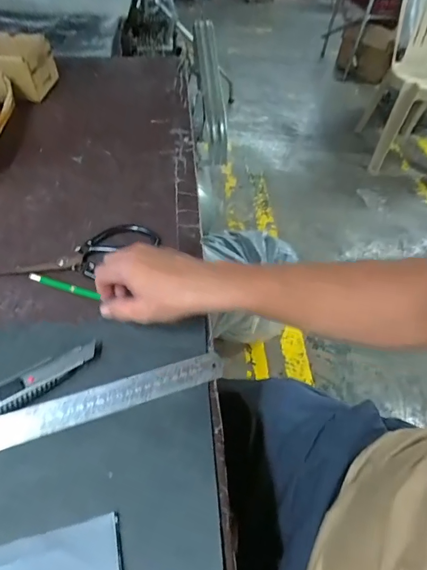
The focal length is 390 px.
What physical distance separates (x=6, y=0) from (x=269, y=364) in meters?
1.248

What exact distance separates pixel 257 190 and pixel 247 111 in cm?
89.1

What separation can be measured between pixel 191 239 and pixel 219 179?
1.435 metres

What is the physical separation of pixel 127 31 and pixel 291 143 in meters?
1.234

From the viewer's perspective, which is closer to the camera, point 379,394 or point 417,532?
point 417,532

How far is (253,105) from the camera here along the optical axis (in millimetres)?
2513

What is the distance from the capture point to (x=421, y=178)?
84.97 inches

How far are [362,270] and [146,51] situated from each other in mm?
1368

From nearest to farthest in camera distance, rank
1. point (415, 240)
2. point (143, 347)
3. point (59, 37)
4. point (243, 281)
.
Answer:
point (243, 281) → point (143, 347) → point (59, 37) → point (415, 240)

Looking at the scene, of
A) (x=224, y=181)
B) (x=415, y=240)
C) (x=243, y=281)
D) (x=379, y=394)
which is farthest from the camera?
(x=224, y=181)

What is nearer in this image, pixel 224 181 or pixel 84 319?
pixel 84 319

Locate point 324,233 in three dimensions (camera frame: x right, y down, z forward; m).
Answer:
(0.494, -0.232, 1.731)

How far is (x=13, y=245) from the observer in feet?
1.789

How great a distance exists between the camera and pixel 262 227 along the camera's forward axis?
1.779 metres

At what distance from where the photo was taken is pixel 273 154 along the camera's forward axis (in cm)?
218.7

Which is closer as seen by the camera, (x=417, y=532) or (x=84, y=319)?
(x=417, y=532)

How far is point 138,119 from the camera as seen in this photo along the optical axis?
31.15 inches

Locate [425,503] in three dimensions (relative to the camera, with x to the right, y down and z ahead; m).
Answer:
(0.152, 0.157, 0.284)

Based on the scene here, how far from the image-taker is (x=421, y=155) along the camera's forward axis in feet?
7.513

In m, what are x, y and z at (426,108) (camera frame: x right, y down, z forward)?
(1.236, -1.028, 2.248)

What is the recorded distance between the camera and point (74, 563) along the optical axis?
1.017 ft

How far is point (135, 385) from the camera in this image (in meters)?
0.404

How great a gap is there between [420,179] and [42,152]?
208.8 centimetres
